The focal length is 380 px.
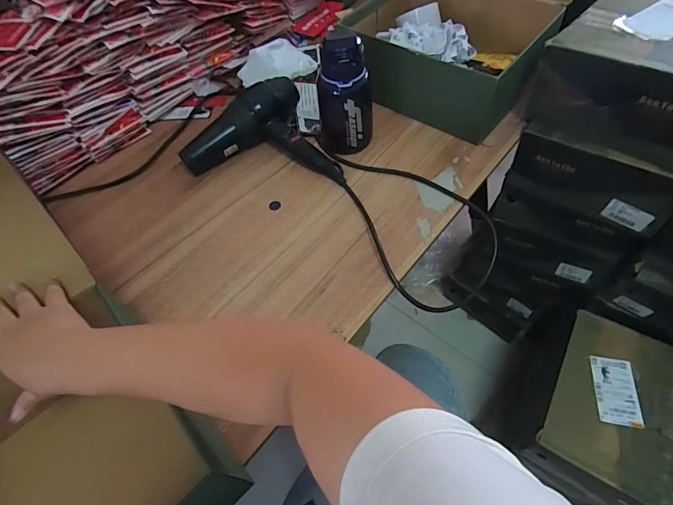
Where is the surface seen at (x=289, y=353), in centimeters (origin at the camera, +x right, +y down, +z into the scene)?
(-3.4, 7.3, 28.1)

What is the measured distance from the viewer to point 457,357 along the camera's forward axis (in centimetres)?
120.8

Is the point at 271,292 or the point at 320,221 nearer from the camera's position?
the point at 271,292

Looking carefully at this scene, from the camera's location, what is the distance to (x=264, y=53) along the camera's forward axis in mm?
780

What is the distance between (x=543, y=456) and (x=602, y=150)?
56.9cm

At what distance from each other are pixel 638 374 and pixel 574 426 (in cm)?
18.6

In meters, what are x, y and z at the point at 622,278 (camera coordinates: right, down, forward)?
(0.596, 0.053, 0.803)

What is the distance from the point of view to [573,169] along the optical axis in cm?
65.9

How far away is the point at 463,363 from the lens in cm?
119.1

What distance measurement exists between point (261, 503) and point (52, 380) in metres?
0.30

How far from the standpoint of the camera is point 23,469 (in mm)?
474

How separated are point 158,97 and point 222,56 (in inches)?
6.68

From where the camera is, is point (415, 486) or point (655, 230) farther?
point (655, 230)

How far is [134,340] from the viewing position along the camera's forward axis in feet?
1.05

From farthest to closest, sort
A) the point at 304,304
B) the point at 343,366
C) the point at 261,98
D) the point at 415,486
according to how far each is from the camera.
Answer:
the point at 261,98
the point at 304,304
the point at 343,366
the point at 415,486

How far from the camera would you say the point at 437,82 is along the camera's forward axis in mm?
640

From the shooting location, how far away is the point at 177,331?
0.32m

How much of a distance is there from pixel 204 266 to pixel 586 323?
779mm

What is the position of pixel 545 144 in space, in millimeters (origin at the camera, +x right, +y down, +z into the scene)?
(362, -187, 665)

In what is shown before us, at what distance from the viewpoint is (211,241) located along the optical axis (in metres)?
0.61

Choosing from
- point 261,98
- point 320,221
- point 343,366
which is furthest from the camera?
point 261,98

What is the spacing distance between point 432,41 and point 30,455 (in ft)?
2.78

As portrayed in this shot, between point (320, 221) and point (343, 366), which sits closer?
point (343, 366)
